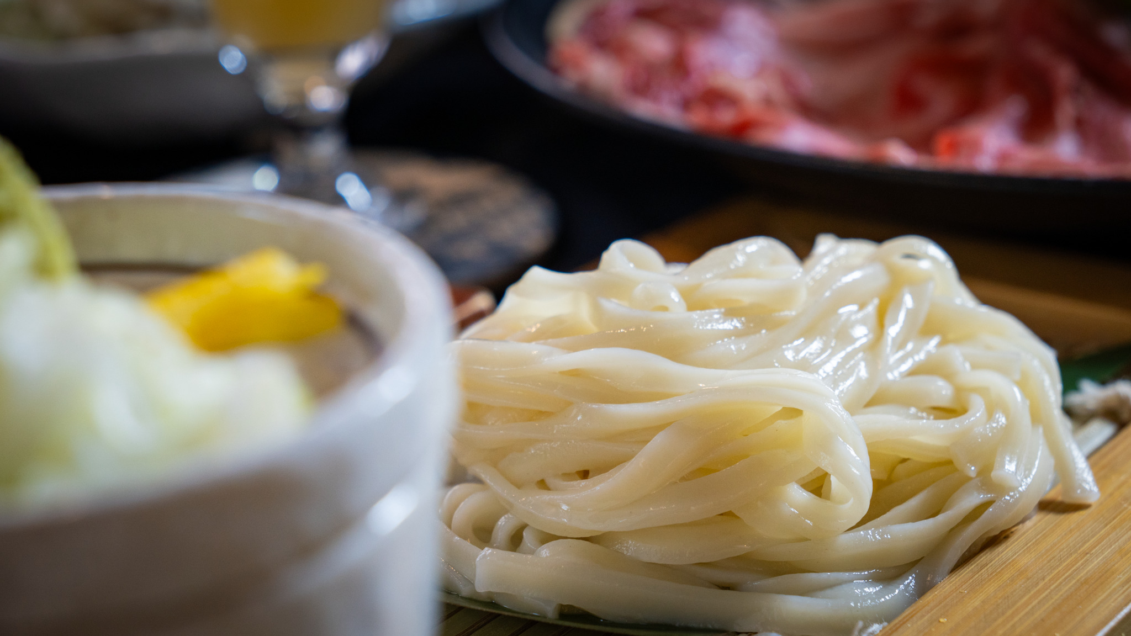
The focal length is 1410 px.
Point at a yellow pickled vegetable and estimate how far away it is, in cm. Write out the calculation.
Location: (250, 302)
Edges: (153, 307), (329, 298)
Size in the image = sqrt((329 - 153)**2 + (307 - 298)**2) = 176 px
Actual size ~ 3.3 cm
Depth = focal length * actual size / size in the image = 1410 * 3.3 / 176 = 26.4 cm
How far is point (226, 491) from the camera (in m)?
0.240
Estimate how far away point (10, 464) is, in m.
0.244
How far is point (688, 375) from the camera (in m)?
0.320
